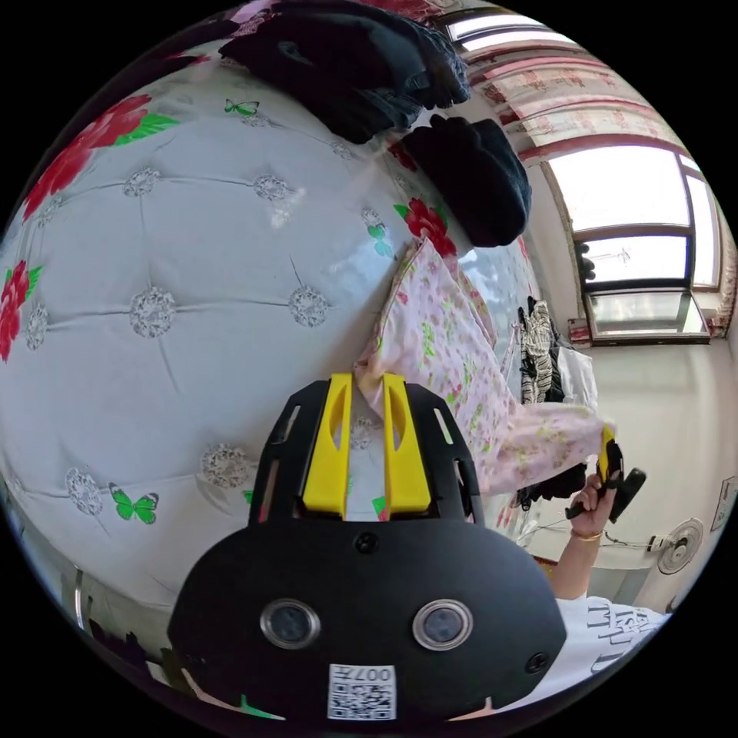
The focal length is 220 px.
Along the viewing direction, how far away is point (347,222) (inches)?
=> The depth at point (347,222) is 9.1 inches.
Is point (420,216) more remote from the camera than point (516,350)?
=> No.
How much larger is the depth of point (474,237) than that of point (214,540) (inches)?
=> With point (214,540) set to zero depth, point (474,237) sits at 12.7 inches.
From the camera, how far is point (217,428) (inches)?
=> In camera coordinates, point (217,428) has a depth of 5.7 inches.
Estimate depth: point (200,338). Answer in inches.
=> The distance between the camera and point (200,338) comes out to 5.4 inches.
